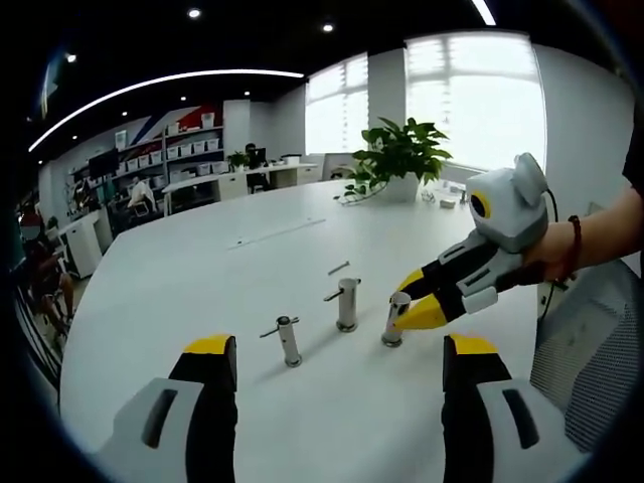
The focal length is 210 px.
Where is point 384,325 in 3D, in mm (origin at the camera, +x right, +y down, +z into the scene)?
(61, 100, 246)

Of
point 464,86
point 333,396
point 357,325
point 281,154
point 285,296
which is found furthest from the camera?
point 281,154

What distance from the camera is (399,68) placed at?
201.5 cm

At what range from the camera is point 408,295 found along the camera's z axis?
19.9 cm

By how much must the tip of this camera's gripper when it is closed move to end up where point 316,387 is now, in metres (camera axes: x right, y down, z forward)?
(-0.022, 0.078, 0.054)

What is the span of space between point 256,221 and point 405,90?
269.4 cm

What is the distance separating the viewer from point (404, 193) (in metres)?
0.837

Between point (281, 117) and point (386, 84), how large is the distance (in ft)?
10.976

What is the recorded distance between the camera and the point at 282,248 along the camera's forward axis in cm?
44.9

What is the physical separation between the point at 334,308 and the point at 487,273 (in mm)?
195

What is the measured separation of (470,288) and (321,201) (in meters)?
0.729

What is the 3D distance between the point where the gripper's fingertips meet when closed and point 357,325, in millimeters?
139

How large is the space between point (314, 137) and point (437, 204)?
149.67 inches

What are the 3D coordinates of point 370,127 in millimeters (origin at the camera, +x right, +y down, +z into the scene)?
(512, -1701, 2721)

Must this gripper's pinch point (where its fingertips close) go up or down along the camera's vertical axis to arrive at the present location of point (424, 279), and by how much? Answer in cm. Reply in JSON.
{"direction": "up", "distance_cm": 2.3}

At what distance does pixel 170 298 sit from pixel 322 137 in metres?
4.095

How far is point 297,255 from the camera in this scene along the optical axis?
1.375 ft

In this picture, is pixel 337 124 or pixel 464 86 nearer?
pixel 464 86

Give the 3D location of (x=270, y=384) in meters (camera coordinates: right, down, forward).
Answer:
(-0.064, 0.137, 0.169)

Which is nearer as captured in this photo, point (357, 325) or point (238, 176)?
point (357, 325)

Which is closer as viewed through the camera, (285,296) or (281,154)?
(285,296)

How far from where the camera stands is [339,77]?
9.787 feet

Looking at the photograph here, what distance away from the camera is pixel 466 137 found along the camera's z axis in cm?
181.3

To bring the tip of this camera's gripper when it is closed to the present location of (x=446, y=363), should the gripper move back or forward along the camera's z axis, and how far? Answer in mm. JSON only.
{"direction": "back", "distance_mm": 33}

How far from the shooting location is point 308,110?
383.8 cm

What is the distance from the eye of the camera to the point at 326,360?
0.201 meters

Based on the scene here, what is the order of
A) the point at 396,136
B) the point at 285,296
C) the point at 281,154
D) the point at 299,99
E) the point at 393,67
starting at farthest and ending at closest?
the point at 281,154 → the point at 299,99 → the point at 393,67 → the point at 396,136 → the point at 285,296
